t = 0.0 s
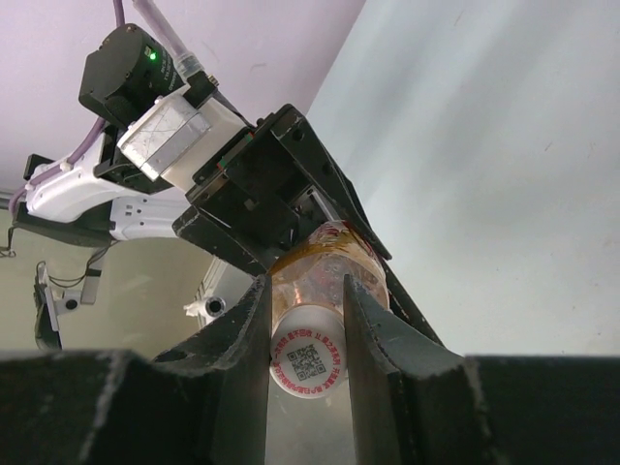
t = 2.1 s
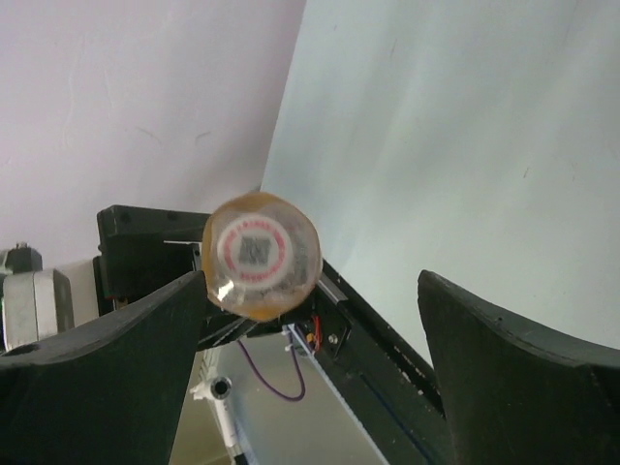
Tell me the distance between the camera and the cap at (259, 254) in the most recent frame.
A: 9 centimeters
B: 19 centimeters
B
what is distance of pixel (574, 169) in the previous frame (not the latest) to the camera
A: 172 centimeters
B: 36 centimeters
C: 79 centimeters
B
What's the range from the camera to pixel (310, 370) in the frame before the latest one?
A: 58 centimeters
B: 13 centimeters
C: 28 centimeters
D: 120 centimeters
B
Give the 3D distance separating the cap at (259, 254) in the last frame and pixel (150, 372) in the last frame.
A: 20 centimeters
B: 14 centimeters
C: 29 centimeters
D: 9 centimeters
D
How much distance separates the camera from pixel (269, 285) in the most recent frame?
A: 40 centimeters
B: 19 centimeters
B
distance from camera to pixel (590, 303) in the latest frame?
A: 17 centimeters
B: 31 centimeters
B
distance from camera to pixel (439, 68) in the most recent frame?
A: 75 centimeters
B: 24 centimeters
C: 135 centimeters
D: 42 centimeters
D
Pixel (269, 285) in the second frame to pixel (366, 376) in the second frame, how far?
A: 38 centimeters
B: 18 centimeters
A
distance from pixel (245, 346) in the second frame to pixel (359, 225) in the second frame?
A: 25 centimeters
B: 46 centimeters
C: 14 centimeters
B
